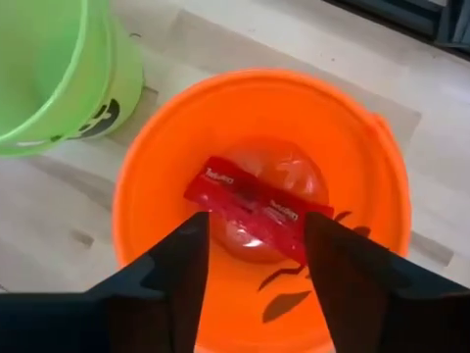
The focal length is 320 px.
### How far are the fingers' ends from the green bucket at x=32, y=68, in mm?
approximately 289 mm

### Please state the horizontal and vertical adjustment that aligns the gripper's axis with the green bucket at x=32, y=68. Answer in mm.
195 mm to the left, then 47 mm up

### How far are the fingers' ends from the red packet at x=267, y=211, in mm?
approximately 139 mm

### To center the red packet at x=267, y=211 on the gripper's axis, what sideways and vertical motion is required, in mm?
15 mm to the right, then 57 mm down

